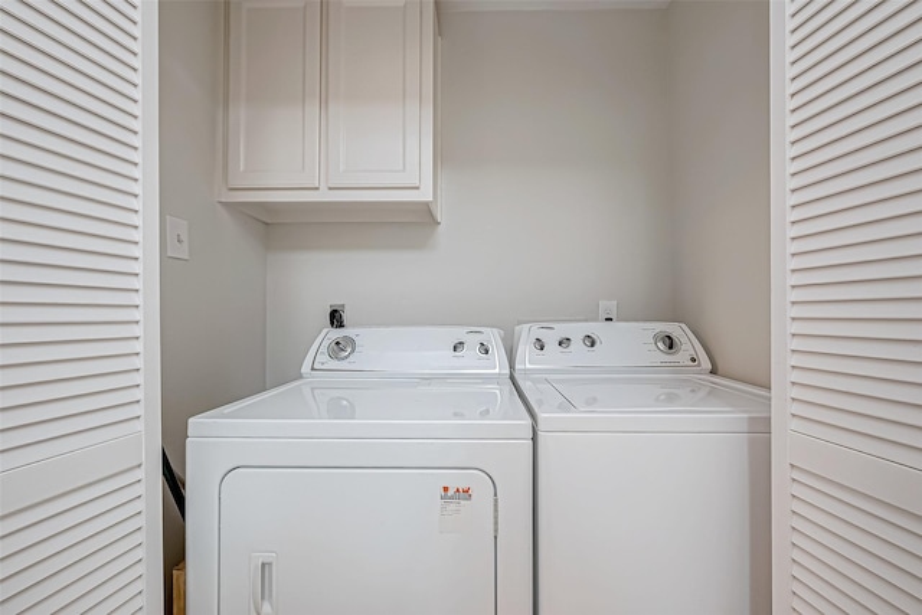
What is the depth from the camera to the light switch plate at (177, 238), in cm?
163.9
